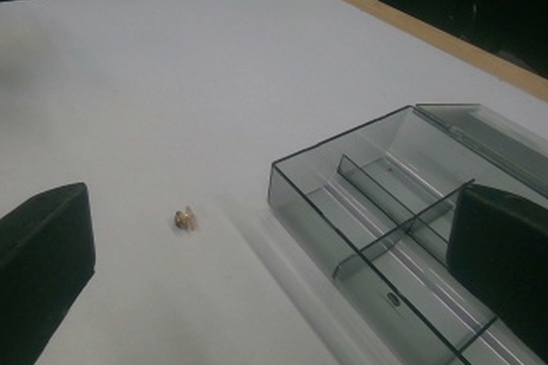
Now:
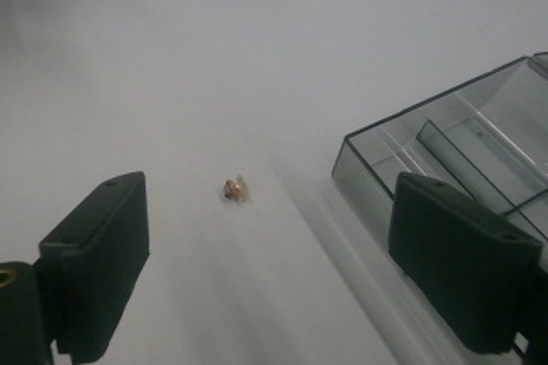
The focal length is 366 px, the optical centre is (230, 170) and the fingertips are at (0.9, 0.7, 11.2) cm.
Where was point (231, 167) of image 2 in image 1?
[180, 202]
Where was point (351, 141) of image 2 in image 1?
[278, 167]
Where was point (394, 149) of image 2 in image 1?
[321, 182]
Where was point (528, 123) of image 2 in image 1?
[430, 162]
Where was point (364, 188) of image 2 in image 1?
[300, 214]
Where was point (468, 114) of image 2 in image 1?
[378, 154]
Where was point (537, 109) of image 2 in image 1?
[432, 152]
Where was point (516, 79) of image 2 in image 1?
[409, 125]
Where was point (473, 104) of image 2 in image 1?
[380, 145]
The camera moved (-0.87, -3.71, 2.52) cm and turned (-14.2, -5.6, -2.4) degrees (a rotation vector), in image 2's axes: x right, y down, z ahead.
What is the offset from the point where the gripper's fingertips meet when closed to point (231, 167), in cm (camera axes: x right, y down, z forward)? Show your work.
Same point in image 1: (180, 202)
Lens distortion: small
With the camera's turn undone = (180, 202) rotated by (14.2, 5.6, 2.4) degrees = (217, 109)
Shift in y = 109 - 167 = -58 px
Pixels from centre = 109 - 170 = -61 px
Depth = (focal length · move down - pixels from centre · move ahead) / shift = (366 · (-3.71) - (-61) · 2.52) / (-58) = (-1357.86 - (-153.72)) / (-58) = -1204.14 / (-58) = 20.8 cm
Right of the camera = (x - centre x) · depth / focal length = (231 - 230) · 20.8 / 366 = 0.1 cm
Down from the camera = (y - centre y) · depth / focal length = (167 - 170) · 20.8 / 366 = -0.2 cm
From the fingertips = (right, down, depth) - fingertips = (0.1, -0.2, 20.8) - (0.9, 0.7, 11.2) = (-0.8, -0.9, 9.6) cm
Between the fingers? no
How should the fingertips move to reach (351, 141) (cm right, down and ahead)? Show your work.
Same point in image 1: (278, 167)
Lens distortion: small
With the camera's turn undone = (278, 167) rotated by (14.2, 5.6, 2.4) degrees = (319, 76)
Shift in y = 76 - 141 = -65 px
Pixels from centre = 76 - 170 = -94 px
Depth = (focal length · move down - pixels from centre · move ahead) / shift = (366 · (-3.71) - (-94) · 2.52) / (-65) = (-1357.86 - (-236.88)) / (-65) = -1120.98 / (-65) = 17.2 cm
Right of the camera = (x - centre x) · depth / focal length = (351 - 230) · 17.2 / 366 = 5.7 cm
Down from the camera = (y - centre y) · depth / focal length = (141 - 170) · 17.2 / 366 = -1.4 cm
From the fingertips = (right, down, depth) - fingertips = (5.7, -1.4, 17.2) - (0.9, 0.7, 11.2) = (4.8, -2.1, 6.0) cm
Between the fingers? no
